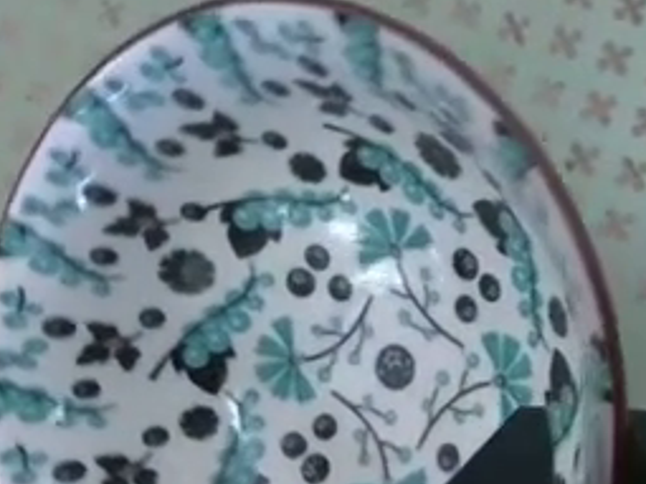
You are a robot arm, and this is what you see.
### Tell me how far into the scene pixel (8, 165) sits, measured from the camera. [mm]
378

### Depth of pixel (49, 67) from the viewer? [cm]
37.5

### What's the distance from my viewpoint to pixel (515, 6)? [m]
0.316

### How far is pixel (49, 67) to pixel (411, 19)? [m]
0.153

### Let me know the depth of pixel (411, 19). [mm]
328

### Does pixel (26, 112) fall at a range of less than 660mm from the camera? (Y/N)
Y.

